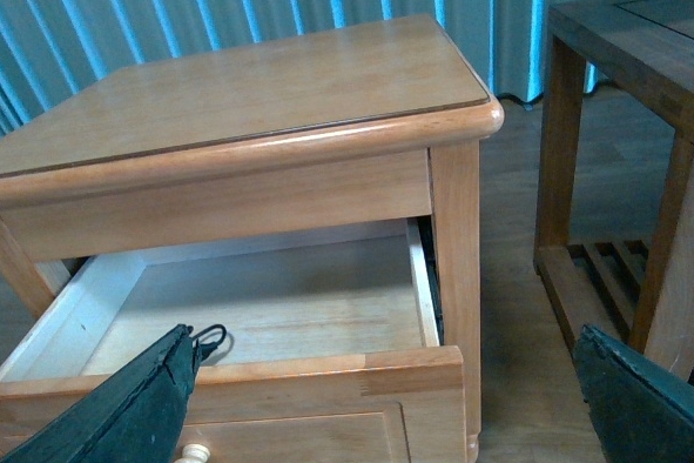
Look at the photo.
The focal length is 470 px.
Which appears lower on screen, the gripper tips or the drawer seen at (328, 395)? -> the drawer seen at (328, 395)
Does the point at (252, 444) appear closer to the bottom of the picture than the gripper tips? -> yes
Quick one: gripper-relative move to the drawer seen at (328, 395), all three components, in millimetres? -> left 13 mm, down 159 mm, forward 121 mm
